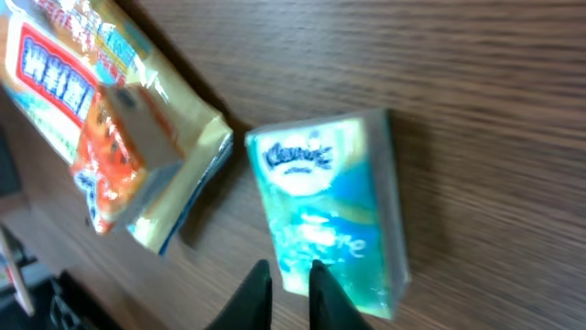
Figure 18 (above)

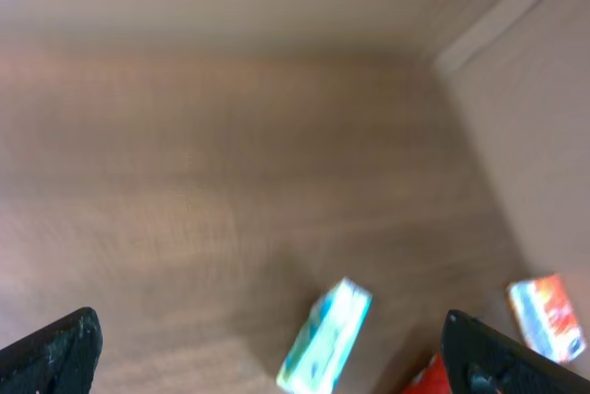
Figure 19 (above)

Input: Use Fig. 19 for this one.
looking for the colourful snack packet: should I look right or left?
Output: right
